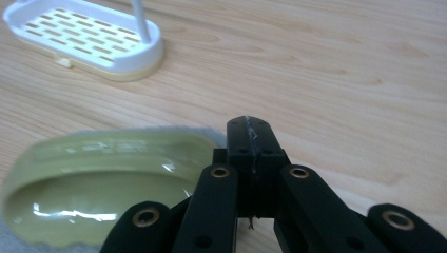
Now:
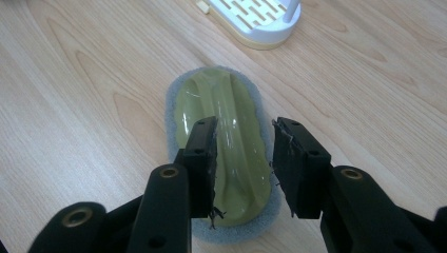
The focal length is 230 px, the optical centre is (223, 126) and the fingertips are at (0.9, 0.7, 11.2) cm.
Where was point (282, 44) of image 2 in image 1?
[158, 68]
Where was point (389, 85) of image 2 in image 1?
[275, 67]
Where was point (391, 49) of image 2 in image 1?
[264, 40]
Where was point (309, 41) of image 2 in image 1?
[185, 57]
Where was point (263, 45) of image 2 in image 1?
[136, 74]
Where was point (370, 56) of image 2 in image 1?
[247, 51]
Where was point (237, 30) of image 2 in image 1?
[102, 68]
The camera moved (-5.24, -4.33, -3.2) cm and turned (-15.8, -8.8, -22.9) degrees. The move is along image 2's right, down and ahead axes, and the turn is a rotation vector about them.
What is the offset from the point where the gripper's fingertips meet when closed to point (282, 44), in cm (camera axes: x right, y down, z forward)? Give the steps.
In image 1: (158, 68)
Lens distortion: small
With the camera's turn undone = (158, 68) rotated by (15.8, 8.8, 22.9) degrees = (232, -19)
Parallax in y = -19 - 44 = -63 px
Pixels from centre = -19 - 126 = -145 px
Depth = (focal length × move down - pixels from centre × move ahead) / parallax = (230 × (-4.33) - (-145) × (-3.2)) / (-63) = (-995.9 - 464) / (-63) = -1459.9 / (-63) = 23.2 cm
Right of the camera = (x - centre x) × depth / focal length = (282 - 223) × 23.2 / 230 = 6.0 cm
Down from the camera = (y - centre y) × depth / focal length = (44 - 126) × 23.2 / 230 = -8.3 cm
Offset = (right, down, depth) - fingertips = (6.0, -8.3, 23.2) - (0.9, 0.7, 11.2) = (5.1, -9.0, 12.0) cm
Between the fingers? no
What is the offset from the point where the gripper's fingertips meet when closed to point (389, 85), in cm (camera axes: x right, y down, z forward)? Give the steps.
In image 1: (275, 67)
Lens distortion: small
With the camera's turn undone = (275, 67) rotated by (15.8, 8.8, 22.9) degrees = (357, 27)
Parallax in y = 27 - 85 = -58 px
Pixels from centre = 27 - 126 = -99 px
Depth = (focal length × move down - pixels from centre × move ahead) / parallax = (230 × (-4.33) - (-99) × (-3.2)) / (-58) = (-995.9 - 316.8) / (-58) = -1312.7 / (-58) = 22.6 cm
Right of the camera ≈ 16.5 cm
Down from the camera ≈ -4.0 cm
Offset = (right, down, depth) - fingertips = (16.5, -4.0, 22.6) - (0.9, 0.7, 11.2) = (15.6, -4.7, 11.4) cm
Between the fingers? no
